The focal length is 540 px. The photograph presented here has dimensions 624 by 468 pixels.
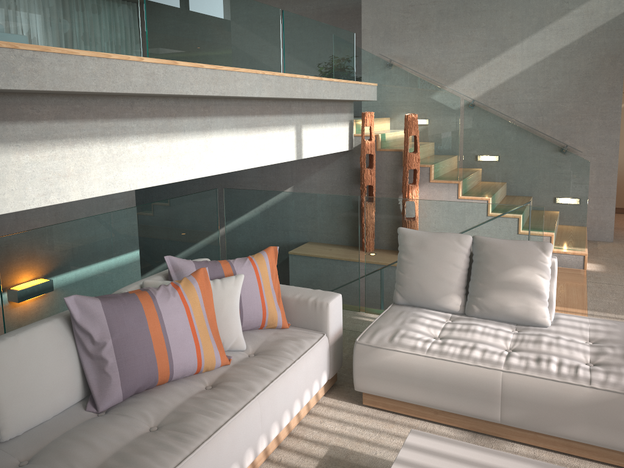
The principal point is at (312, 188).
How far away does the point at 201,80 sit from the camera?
339 centimetres

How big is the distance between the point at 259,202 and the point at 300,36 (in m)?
1.58

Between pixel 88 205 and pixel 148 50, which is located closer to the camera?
pixel 148 50

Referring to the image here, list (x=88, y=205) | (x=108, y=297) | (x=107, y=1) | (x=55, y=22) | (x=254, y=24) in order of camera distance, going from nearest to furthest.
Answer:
(x=108, y=297) < (x=55, y=22) < (x=107, y=1) < (x=254, y=24) < (x=88, y=205)

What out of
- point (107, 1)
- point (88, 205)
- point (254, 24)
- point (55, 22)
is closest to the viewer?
point (55, 22)

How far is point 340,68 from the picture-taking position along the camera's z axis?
19.1ft

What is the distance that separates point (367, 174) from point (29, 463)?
185 inches

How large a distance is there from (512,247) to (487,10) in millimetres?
4660

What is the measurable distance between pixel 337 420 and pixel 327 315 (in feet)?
1.84

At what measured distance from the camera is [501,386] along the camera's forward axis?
8.66 ft

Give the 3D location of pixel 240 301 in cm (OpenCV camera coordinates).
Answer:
(-40, 64, 304)

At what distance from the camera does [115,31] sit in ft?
9.91

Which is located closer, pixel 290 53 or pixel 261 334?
pixel 261 334

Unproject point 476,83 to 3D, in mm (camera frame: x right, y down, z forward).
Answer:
(2179, -1388, 7120)

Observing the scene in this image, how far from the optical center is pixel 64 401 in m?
2.33

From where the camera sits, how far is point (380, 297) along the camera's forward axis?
4382 mm

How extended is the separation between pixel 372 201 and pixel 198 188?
12.9 feet

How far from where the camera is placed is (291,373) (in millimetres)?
2699

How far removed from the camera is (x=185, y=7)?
353 centimetres

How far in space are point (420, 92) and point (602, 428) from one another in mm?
4286

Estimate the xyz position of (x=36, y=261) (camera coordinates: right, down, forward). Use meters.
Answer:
(-1.69, 0.45, 3.31)

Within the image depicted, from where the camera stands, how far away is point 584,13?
6466 mm

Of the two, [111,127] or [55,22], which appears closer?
[55,22]
